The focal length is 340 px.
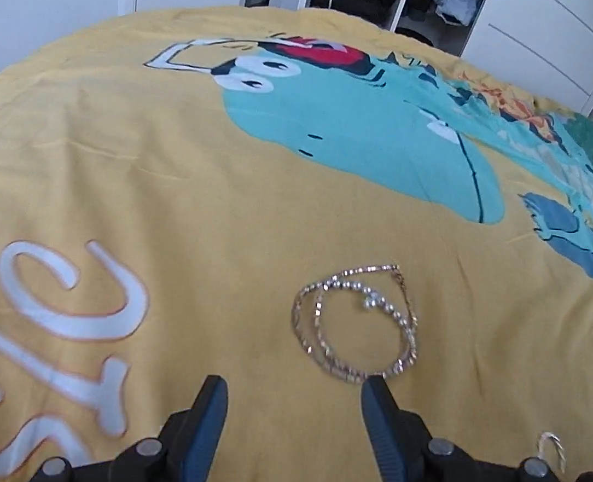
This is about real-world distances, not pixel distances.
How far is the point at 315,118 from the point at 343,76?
0.170 m

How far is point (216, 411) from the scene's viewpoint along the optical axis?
0.095m

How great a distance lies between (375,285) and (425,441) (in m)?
0.129

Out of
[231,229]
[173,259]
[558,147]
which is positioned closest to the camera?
[173,259]

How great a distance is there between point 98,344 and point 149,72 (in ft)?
1.141

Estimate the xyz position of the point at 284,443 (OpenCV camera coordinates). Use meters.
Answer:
(-0.006, 0.091, 0.132)

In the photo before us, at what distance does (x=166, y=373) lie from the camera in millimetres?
140

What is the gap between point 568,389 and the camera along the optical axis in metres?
0.175

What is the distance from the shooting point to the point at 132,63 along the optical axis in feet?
1.226

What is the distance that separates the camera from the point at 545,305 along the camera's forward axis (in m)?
0.222

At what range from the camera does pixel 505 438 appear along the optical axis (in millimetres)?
145

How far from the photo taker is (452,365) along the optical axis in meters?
0.171

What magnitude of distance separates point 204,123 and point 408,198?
18.6 centimetres

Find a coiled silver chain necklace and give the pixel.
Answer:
(354, 323)

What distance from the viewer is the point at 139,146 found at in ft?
0.789

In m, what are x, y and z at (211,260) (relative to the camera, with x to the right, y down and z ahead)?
(-0.048, 0.011, 0.188)

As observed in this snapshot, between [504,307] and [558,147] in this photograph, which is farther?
[558,147]

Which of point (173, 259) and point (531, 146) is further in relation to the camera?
point (531, 146)
